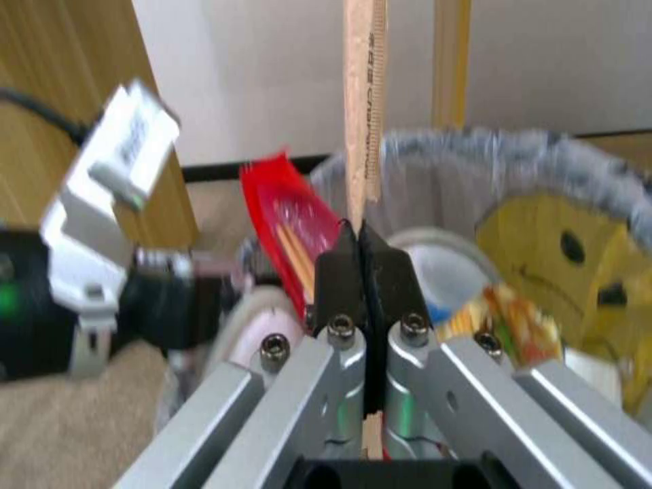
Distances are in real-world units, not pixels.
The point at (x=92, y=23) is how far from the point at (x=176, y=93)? The 3D distance between the point at (x=176, y=93) and the point at (x=92, y=23) comes to 478 millimetres.
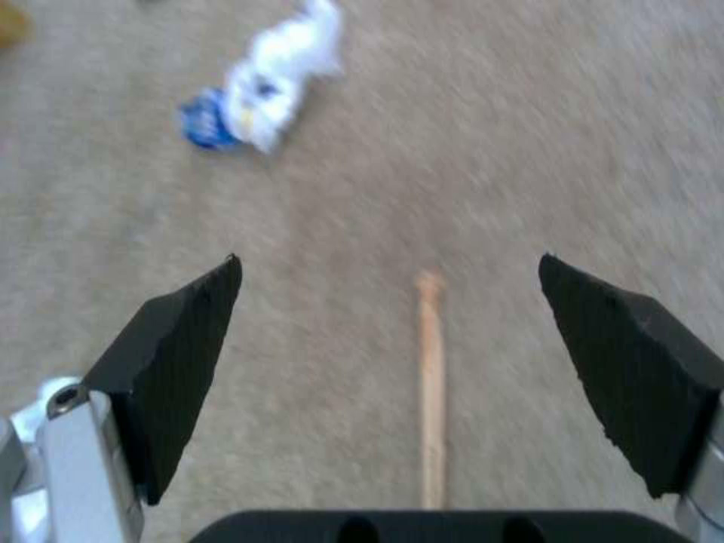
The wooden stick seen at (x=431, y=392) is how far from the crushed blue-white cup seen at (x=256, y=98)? The 3D distance between the crushed blue-white cup seen at (x=256, y=98) and the wooden stick seen at (x=431, y=392) comes to 257 millimetres.
